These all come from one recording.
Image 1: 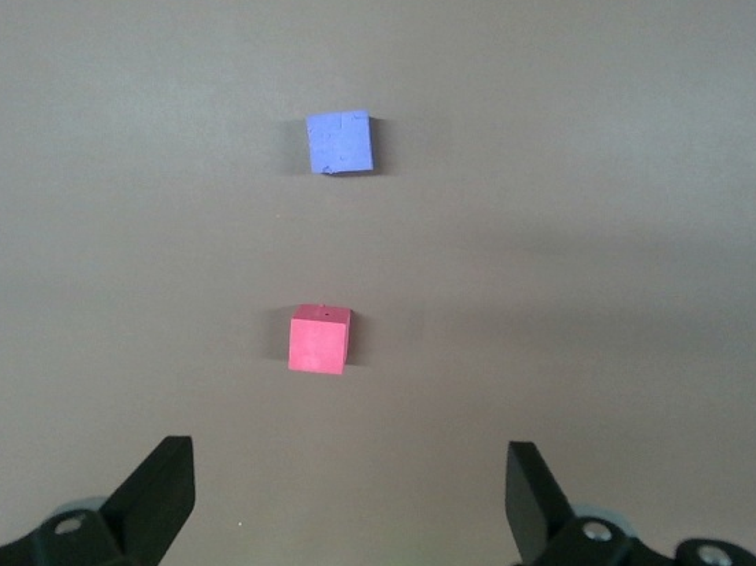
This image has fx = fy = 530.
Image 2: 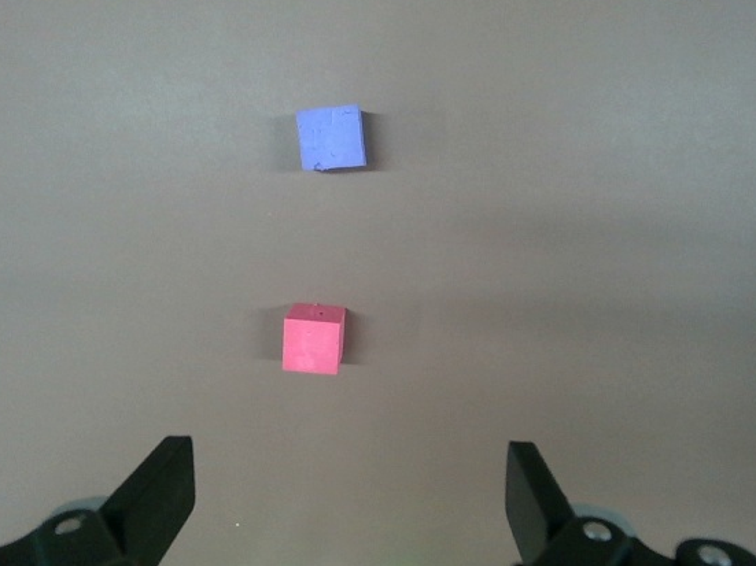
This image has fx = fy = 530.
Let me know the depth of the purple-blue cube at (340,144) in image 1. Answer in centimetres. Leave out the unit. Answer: 53.7
